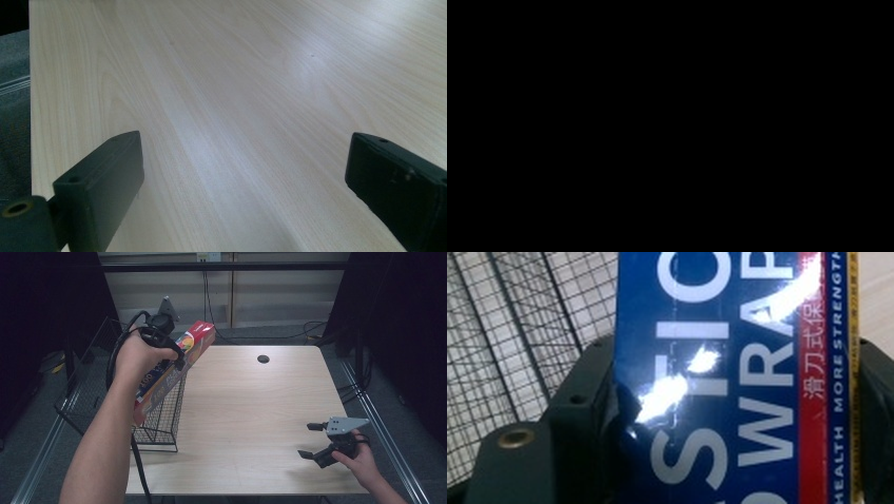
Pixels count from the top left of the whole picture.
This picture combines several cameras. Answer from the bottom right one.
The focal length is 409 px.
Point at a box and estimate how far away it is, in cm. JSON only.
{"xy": [731, 344], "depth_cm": 8.0}
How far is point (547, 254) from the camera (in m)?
0.358
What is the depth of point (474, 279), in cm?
35.5
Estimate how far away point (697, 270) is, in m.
0.082
